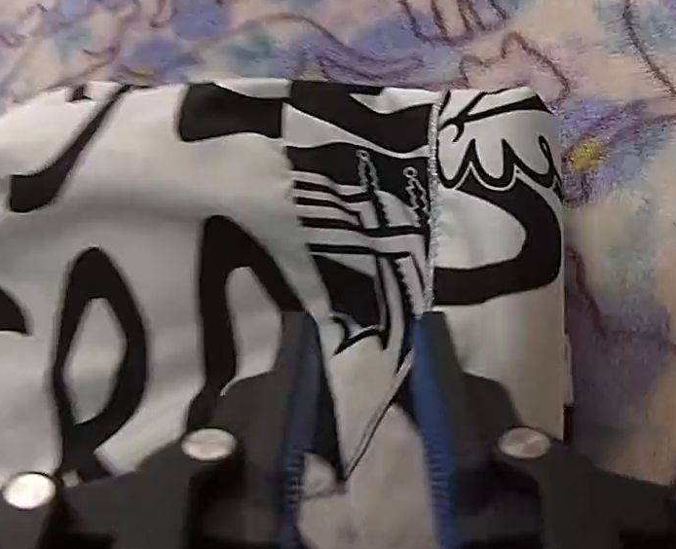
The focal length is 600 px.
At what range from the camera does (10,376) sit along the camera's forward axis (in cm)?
18.2

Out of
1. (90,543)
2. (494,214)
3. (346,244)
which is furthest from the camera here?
(346,244)

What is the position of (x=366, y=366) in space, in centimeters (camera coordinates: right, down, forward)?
(0.7, 2.4, 15.6)

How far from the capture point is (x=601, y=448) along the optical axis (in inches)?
6.55

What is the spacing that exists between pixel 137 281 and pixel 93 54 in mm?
196

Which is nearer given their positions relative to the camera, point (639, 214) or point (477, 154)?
point (477, 154)

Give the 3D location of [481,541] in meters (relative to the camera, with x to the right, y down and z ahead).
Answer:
(0.017, 0.034, 0.069)

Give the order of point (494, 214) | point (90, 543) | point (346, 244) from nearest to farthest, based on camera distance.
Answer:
point (90, 543) → point (494, 214) → point (346, 244)

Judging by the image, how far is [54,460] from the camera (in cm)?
17.5

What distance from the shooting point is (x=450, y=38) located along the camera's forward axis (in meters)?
0.222

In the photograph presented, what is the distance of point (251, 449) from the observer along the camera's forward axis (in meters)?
0.085

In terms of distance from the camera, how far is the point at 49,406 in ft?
0.582

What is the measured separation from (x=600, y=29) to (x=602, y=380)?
0.130 m

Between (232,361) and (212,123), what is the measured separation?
0.234ft

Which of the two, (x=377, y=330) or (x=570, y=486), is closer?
(x=570, y=486)

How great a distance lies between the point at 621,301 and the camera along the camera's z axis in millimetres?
175

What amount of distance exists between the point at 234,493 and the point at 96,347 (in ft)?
0.382

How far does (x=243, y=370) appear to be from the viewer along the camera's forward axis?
17.0cm

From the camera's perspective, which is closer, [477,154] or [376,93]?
[477,154]

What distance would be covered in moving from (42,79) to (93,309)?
216mm

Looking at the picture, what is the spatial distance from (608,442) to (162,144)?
0.164 metres

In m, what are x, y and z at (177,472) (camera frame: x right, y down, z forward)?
(-0.021, 0.027, 0.076)

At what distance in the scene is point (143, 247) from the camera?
0.571 feet
